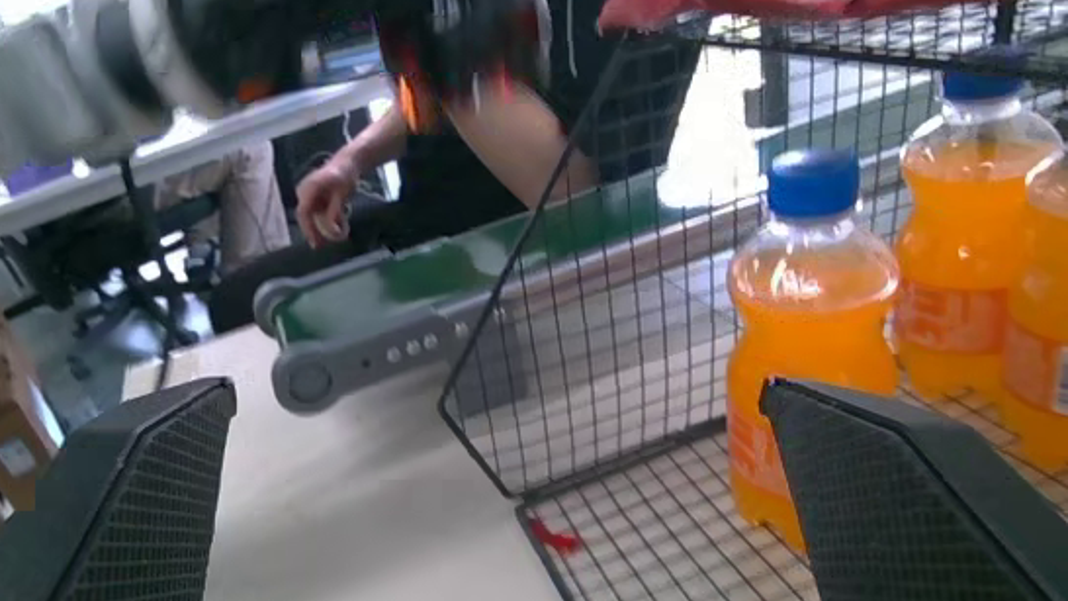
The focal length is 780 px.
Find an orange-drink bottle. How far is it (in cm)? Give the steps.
Pixel: (1035, 345)
Endpoints: (1034, 173), (1034, 462)
Size in the image = 462 - 173 = 289 px
Actual size ≈ 12.0 cm
Distance from the camera = focal length * actual size / size in the image = 780 * 12.0 / 289 = 32.4 cm
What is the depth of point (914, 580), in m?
0.071
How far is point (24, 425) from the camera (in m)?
1.139
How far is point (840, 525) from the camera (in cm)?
8.4
